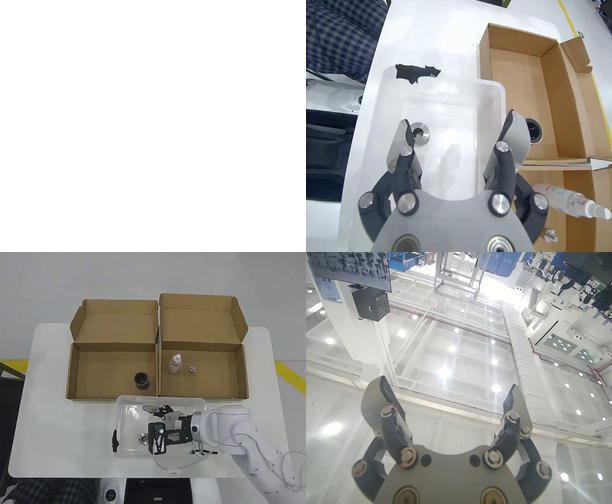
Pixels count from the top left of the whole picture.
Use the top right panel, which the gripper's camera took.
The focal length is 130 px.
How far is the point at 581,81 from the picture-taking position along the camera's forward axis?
415 millimetres

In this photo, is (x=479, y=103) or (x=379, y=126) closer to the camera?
(x=379, y=126)

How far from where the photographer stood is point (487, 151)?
23.9cm

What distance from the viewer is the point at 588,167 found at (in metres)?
0.244

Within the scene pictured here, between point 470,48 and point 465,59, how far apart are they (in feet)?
0.145

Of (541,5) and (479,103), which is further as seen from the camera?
(541,5)

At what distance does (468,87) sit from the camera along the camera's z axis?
8.65 inches

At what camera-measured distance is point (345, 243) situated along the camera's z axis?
20.1 centimetres

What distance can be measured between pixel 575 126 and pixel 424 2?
0.536m

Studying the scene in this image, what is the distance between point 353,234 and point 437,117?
258 mm

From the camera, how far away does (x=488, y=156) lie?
0.233 m

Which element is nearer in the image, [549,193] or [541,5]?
[549,193]

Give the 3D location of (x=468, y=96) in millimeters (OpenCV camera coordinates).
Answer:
(17, -61, 256)

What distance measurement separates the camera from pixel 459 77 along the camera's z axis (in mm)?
199

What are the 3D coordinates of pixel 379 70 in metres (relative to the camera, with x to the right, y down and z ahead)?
(-0.186, -0.128, 0.274)

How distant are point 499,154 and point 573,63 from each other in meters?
0.511

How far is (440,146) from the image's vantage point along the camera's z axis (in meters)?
0.267
